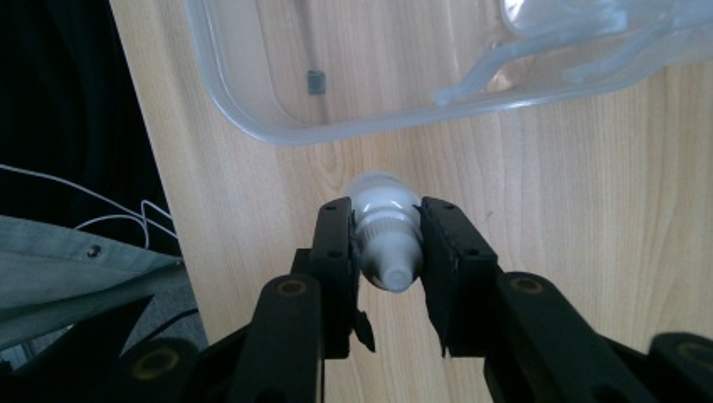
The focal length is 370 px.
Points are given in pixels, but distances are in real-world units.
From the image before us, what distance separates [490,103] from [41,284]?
35.9 centimetres

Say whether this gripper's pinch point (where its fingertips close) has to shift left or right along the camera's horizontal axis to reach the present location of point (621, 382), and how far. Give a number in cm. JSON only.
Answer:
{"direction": "right", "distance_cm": 2.6}

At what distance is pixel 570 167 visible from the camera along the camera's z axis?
0.25m

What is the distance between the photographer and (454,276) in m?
0.07

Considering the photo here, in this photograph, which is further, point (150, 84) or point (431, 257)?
point (150, 84)

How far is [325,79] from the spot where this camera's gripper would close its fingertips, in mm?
153

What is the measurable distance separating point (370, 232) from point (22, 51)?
10.19 inches

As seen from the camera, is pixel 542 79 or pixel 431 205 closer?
pixel 431 205

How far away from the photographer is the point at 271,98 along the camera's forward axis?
23.8 cm

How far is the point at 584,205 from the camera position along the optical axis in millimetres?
257

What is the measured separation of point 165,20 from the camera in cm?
22.8

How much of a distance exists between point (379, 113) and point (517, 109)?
0.09 meters

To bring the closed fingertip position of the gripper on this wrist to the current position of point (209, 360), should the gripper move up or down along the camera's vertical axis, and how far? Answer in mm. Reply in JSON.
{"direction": "down", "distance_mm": 20}

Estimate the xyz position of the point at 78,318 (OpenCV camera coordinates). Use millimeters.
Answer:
(-272, 115, 355)

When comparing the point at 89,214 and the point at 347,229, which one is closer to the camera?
the point at 347,229

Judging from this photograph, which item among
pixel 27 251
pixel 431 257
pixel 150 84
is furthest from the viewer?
pixel 27 251

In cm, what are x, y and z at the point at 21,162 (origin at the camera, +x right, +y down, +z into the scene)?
(-21.5, -2.5, 23.3)

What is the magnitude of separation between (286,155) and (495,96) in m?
0.14

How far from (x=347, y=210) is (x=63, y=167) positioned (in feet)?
0.84

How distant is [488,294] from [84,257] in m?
0.35

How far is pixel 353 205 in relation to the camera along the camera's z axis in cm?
11.0

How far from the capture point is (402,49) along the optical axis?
233 millimetres

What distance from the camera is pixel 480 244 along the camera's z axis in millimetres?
77

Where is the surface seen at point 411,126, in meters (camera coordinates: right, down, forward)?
(0.037, -0.050, 0.243)

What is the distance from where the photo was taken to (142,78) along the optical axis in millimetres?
234

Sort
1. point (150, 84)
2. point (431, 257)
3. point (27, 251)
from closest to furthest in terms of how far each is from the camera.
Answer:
point (431, 257)
point (150, 84)
point (27, 251)

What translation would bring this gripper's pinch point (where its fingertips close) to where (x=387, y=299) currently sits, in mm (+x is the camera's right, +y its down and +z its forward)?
(15, 66, 158)
